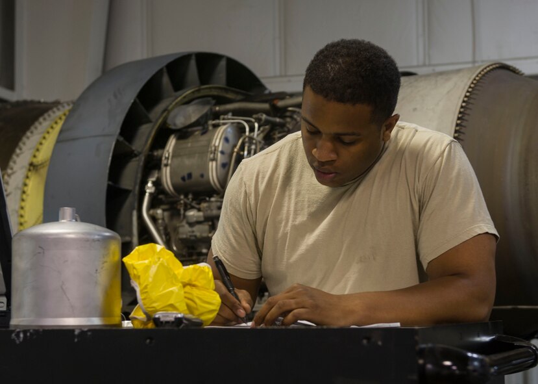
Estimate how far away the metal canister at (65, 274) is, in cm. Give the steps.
Edges: (65, 207), (65, 326)
Physical span ~ 17.2 cm
Span in pixels = 326 - 207 = 119 px
Focal length ~ 1150 px
Distance from the camera = focal length * physical span / span in pixels = 1150 * 17.2 / 119 = 166.2 cm
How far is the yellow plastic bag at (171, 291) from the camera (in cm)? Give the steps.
Edges: (123, 258), (214, 317)
Physical span ~ 15.8 cm
Span in pixels = sqrt((214 - 123)**2 + (317 - 258)**2) = 108 px
Distance from the camera = focal length * physical span / span in pixels = 1150 * 15.8 / 108 = 168.2 cm
